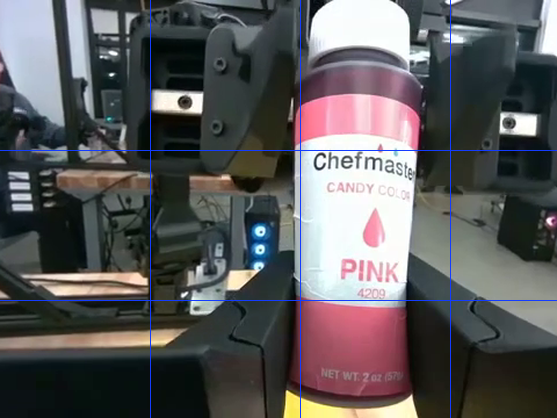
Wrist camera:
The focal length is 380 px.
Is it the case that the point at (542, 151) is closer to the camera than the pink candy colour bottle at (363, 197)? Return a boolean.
false

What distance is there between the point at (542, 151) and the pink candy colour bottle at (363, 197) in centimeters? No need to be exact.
~13 cm

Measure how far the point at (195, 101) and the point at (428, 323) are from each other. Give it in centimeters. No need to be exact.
They're about 13 cm apart.

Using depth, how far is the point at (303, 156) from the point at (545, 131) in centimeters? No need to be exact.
I'd say 13 cm.

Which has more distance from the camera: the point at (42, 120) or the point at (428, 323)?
That would be the point at (42, 120).

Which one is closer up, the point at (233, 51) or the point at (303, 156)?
Closer: the point at (303, 156)

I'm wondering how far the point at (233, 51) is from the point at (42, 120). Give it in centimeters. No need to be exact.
It's about 184 cm.

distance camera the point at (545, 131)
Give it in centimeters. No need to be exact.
Its depth is about 15 cm.

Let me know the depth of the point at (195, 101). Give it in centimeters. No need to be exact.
That's 16 cm.

